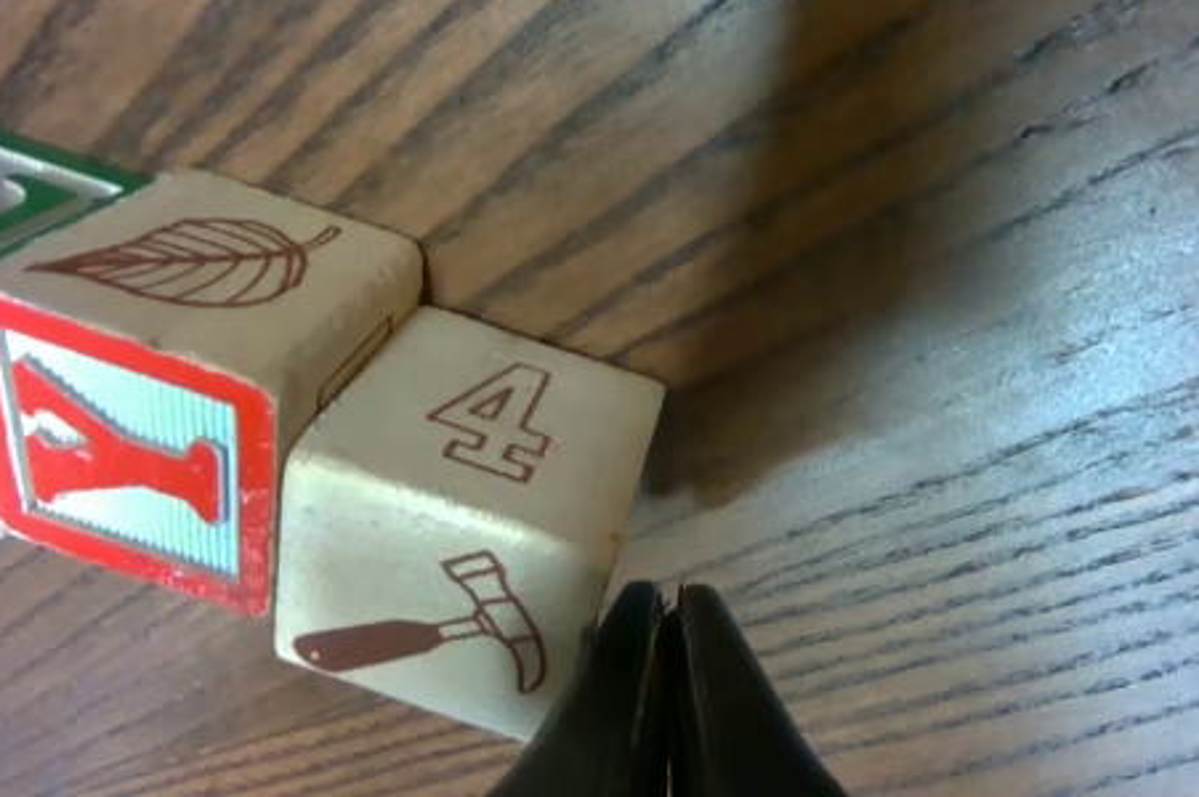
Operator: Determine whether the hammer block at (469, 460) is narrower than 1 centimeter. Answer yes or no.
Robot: No.
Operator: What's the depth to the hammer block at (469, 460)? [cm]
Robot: Depth: 8 centimeters.
